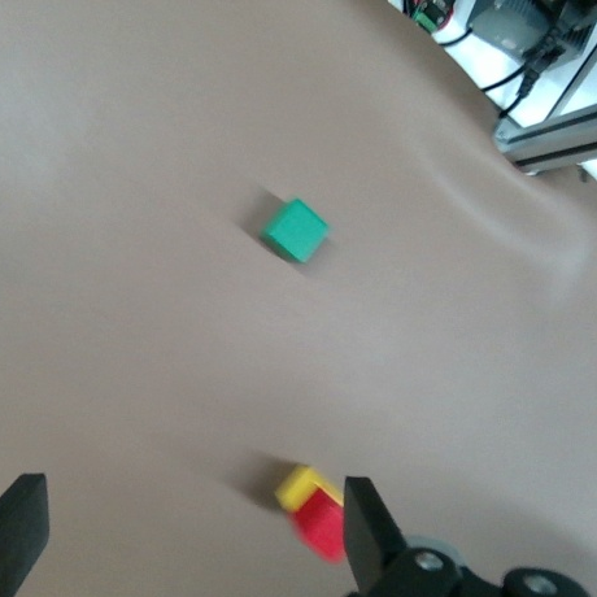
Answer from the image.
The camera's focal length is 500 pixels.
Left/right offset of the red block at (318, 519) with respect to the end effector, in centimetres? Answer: 10.6 right
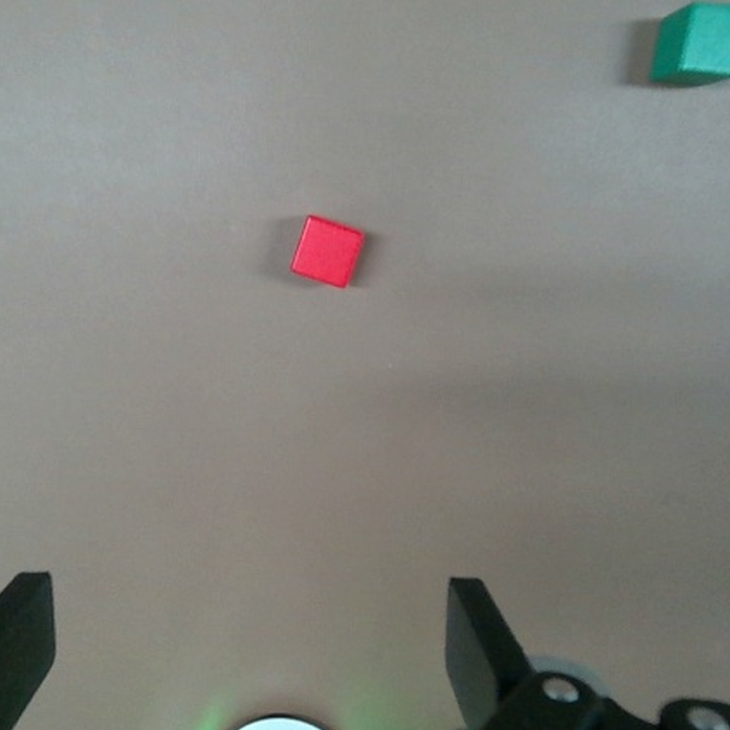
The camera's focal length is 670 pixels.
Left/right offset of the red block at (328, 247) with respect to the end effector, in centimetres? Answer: 3.9 right
